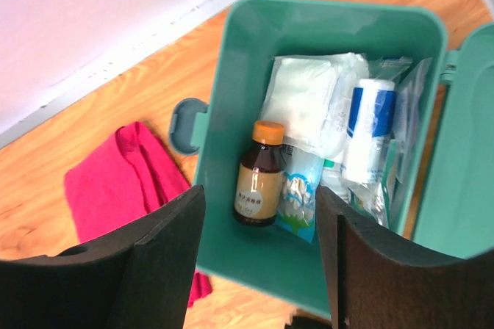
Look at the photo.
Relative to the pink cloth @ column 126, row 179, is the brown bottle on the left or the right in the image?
right
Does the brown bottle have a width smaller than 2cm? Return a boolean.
false
